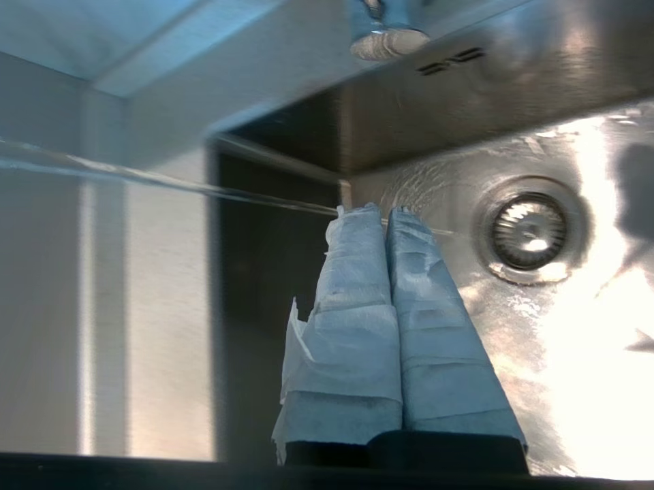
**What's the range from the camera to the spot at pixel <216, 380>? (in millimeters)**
~441 millimeters

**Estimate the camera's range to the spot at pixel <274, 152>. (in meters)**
~0.520 meters

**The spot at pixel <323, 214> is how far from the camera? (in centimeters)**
~60.2 centimeters

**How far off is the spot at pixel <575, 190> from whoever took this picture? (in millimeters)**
~455 millimeters

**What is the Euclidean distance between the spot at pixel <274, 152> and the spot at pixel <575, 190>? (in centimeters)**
~33.4 centimeters

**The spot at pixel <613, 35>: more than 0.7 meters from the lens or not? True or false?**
False

